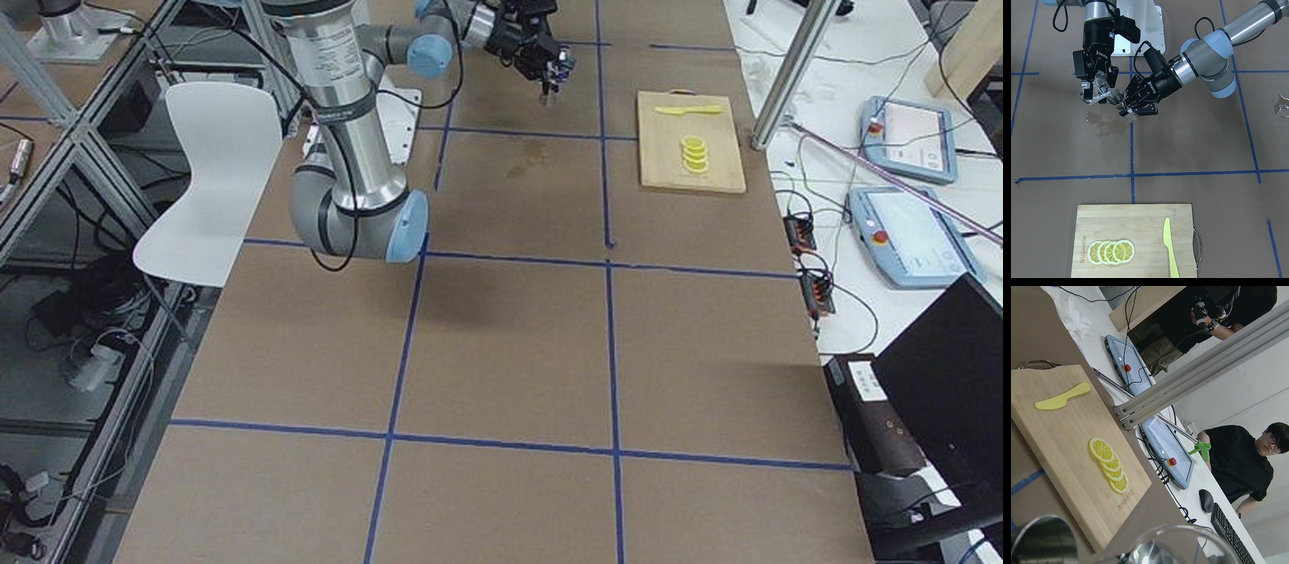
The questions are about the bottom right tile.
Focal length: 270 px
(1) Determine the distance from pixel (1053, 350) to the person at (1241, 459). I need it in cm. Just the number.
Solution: 152
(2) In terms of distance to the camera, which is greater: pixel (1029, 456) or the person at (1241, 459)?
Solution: person at (1241, 459)
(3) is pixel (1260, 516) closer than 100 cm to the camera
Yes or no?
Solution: No
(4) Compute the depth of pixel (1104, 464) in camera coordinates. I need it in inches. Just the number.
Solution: 20
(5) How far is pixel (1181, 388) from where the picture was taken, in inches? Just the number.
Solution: 24
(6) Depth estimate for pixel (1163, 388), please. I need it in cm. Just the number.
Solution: 62
